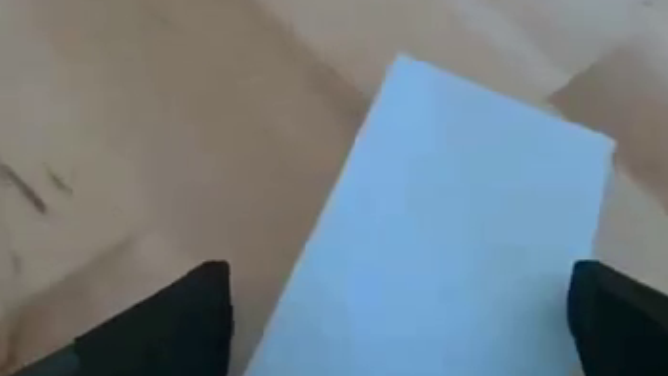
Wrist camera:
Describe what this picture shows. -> A flat, pale bluish-white piece with straight edges lies on a light brown, wood-like surface, with dark gripper fingers on either side of it.
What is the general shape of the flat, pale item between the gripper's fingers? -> Four-sided, with straight edges
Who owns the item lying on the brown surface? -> Can't tell from the photo
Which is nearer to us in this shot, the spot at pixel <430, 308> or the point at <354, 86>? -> the spot at pixel <430, 308>
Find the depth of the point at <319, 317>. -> ~10.6 cm
